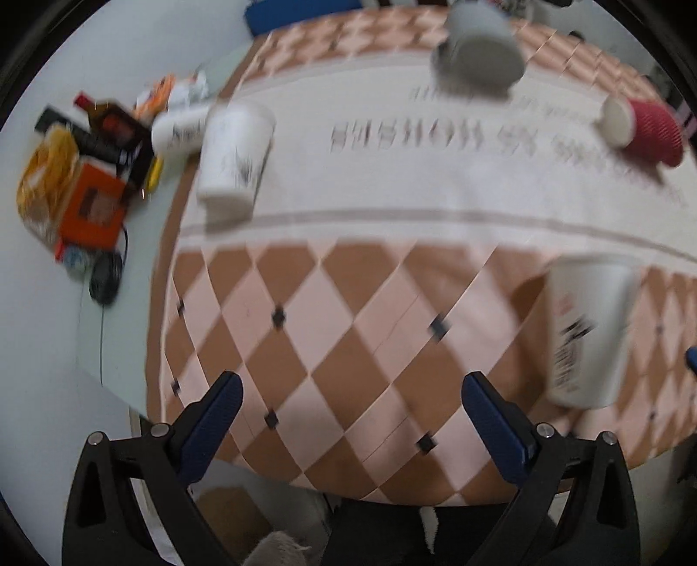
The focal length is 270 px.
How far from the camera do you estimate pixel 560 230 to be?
0.527ft

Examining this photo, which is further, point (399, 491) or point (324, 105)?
point (324, 105)

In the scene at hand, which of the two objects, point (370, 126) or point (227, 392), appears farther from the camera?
point (370, 126)

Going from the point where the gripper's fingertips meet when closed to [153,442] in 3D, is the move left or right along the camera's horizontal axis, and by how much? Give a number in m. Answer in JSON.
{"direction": "left", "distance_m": 0.061}

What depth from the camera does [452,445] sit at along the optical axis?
0.514 feet

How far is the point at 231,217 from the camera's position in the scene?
23.3 cm

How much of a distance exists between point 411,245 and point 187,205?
0.254 meters

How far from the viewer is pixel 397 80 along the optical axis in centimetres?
22.0

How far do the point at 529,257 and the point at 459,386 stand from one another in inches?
4.22

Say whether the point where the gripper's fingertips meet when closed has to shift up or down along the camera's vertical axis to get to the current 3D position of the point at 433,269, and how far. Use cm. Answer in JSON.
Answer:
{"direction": "up", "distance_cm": 5.3}

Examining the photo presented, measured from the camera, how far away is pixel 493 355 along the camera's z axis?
16.2cm

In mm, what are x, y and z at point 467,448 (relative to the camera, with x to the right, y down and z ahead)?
(82, 108, 153)

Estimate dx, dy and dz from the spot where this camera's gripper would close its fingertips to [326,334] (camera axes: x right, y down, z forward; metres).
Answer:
(-0.018, -0.006, 0.061)

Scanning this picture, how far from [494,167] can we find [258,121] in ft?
0.687

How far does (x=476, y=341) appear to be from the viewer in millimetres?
166

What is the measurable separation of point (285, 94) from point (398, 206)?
0.221 meters

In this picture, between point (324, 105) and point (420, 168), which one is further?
point (324, 105)

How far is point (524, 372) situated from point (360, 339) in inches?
4.80

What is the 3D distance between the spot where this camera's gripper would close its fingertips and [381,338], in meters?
0.056

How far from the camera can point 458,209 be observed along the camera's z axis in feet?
0.603

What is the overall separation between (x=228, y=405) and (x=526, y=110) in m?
0.340

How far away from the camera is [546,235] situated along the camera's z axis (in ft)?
0.536

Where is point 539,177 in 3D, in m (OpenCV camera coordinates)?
(0.161, -0.101, 0.170)

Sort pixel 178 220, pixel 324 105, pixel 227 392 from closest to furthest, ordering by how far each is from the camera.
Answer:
pixel 227 392, pixel 324 105, pixel 178 220

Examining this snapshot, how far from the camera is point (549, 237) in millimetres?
163

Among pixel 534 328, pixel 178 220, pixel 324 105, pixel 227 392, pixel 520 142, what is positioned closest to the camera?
pixel 227 392

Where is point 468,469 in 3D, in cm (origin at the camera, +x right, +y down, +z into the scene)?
(8.5, 12.6, 14.9)
